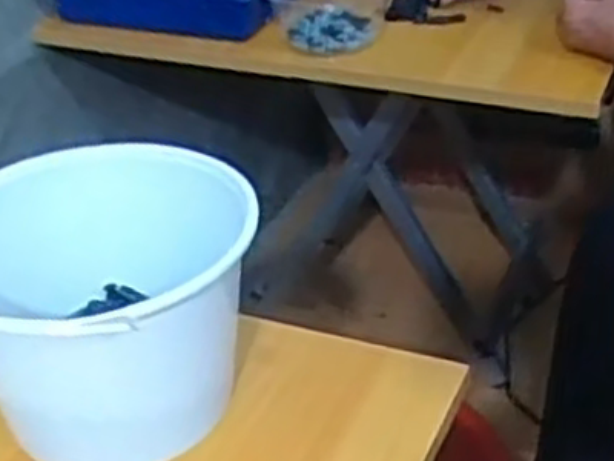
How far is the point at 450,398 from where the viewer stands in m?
0.562

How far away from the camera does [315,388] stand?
0.586m

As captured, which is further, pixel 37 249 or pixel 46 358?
pixel 37 249

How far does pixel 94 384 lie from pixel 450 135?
97.9 centimetres

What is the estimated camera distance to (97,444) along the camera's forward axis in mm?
516

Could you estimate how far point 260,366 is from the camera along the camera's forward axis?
597 mm

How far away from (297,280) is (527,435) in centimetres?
39.1

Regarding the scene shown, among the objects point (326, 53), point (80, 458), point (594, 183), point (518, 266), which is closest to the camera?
point (80, 458)

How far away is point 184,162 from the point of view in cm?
58.1

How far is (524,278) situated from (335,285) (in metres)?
0.262

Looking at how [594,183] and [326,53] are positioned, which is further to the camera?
[594,183]

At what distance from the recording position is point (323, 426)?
1.844 ft

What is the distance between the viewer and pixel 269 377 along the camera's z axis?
0.590 meters

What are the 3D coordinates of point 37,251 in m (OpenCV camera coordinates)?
(-0.151, 0.011, 0.594)

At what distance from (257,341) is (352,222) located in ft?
3.244

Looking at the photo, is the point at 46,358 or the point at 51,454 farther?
the point at 51,454

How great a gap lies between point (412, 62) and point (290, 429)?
1.554ft

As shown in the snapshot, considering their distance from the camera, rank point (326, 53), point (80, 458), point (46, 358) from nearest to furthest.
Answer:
point (46, 358) → point (80, 458) → point (326, 53)

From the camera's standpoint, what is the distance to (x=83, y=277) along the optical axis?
0.607m

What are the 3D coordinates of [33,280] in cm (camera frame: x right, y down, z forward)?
(-15.5, 2.8, 60.0)

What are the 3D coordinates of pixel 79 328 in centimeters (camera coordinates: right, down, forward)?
(-9.8, 4.2, 45.6)

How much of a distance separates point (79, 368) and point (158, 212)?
142 millimetres

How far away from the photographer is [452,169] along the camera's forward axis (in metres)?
1.479
